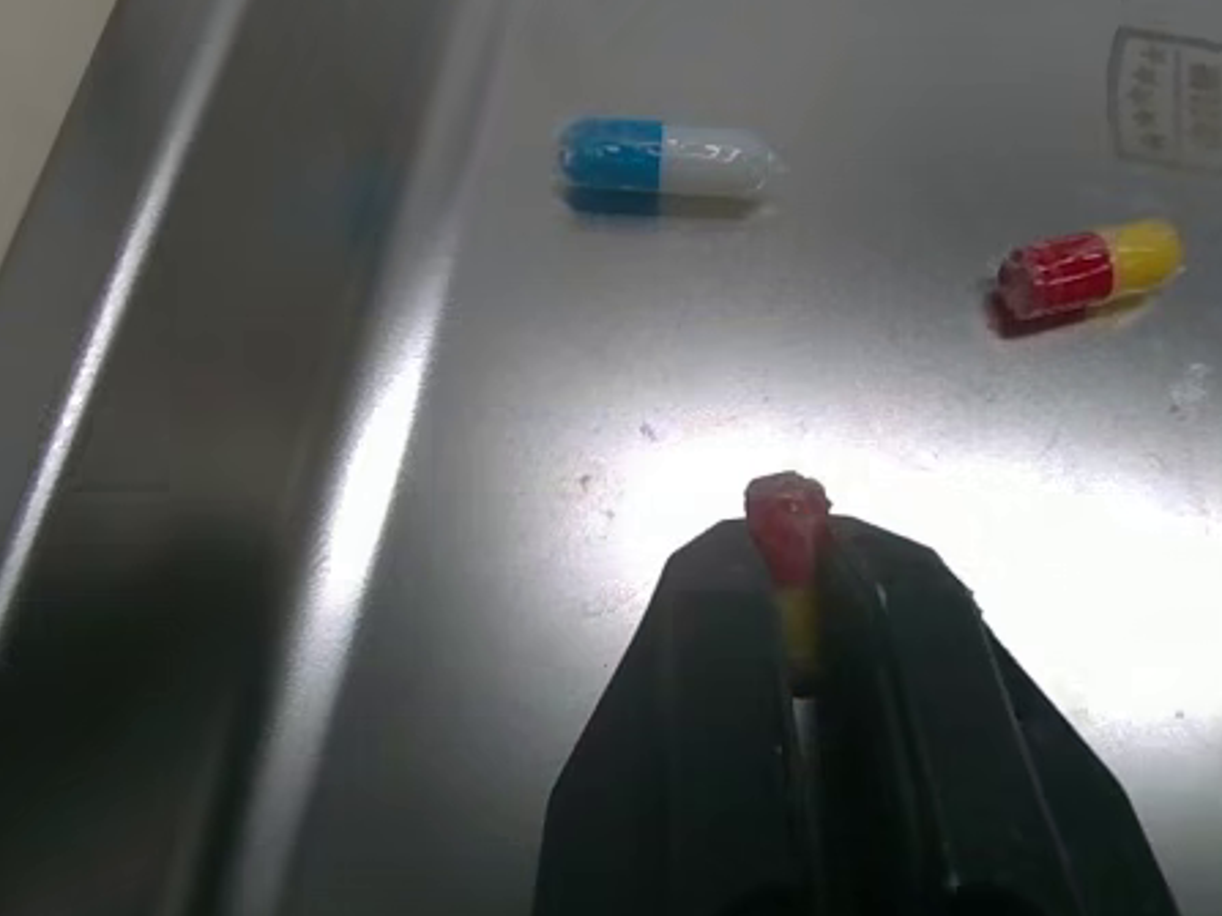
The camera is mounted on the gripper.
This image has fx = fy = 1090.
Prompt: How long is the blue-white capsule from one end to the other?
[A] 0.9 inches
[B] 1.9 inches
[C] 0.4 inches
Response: [A]

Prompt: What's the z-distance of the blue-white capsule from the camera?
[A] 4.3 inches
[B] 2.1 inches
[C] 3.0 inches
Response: [A]

